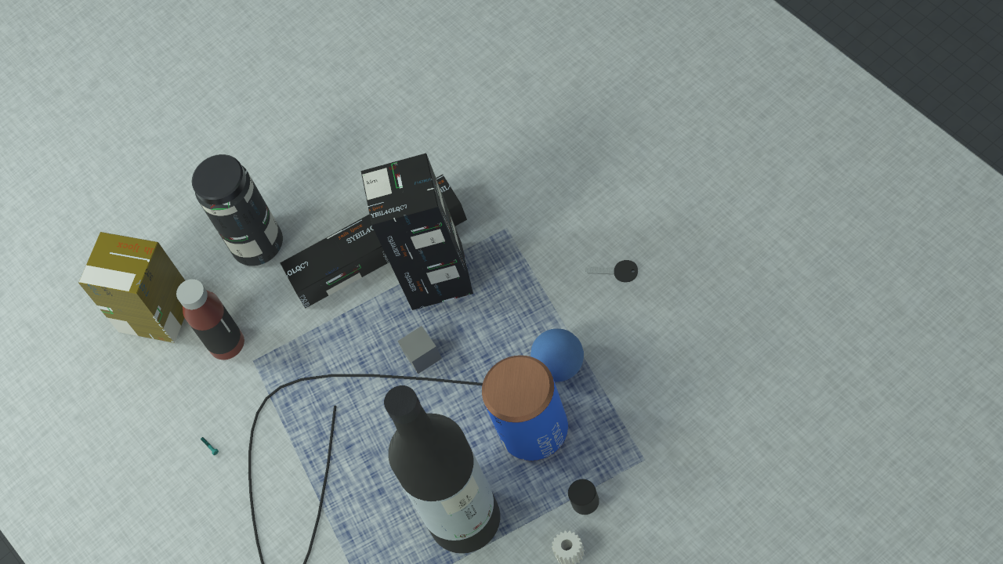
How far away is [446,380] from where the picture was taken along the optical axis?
1.89m

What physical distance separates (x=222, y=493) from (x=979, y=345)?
815 mm

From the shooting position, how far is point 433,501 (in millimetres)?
1662

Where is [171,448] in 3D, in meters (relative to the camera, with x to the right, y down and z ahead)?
(-0.362, 0.183, 1.908)

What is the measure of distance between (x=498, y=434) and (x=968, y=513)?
1.566 feet

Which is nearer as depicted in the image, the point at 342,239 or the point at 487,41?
the point at 342,239

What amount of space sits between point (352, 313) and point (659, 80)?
450 mm

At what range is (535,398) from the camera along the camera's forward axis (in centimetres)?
173.8

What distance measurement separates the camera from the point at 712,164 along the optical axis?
6.426 ft

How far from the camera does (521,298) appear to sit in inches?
75.57

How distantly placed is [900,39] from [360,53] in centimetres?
131.9

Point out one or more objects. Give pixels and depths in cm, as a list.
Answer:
- ball (559, 352): 182.0 cm
- key (618, 271): 191.2 cm

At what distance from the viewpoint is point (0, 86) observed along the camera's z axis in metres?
2.19

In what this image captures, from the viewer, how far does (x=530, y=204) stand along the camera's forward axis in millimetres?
1975

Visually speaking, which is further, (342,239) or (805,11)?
(805,11)

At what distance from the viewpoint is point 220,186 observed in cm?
187.4

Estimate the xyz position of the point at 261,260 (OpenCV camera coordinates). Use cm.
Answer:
(-27.4, -2.5, 198.6)
